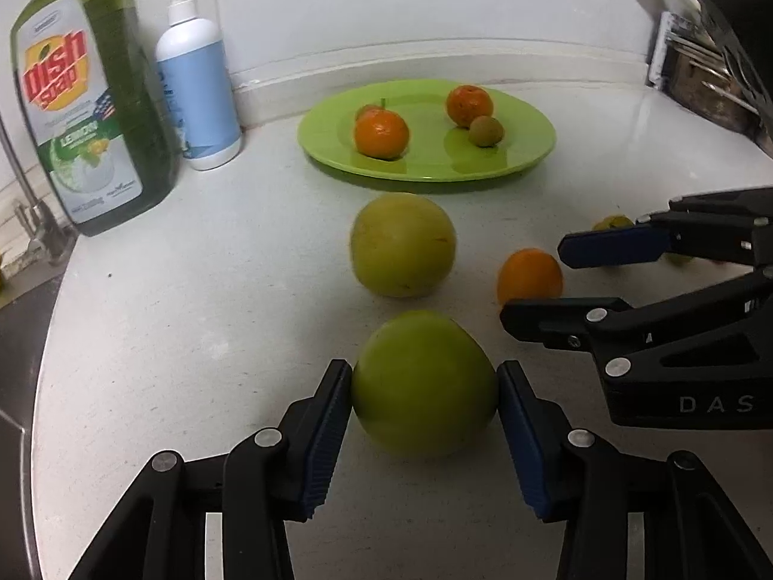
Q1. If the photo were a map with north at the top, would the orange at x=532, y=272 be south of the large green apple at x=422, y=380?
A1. no

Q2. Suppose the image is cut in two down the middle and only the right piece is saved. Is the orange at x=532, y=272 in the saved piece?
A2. yes

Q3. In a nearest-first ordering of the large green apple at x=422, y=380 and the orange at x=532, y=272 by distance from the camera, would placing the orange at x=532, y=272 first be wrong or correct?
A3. wrong

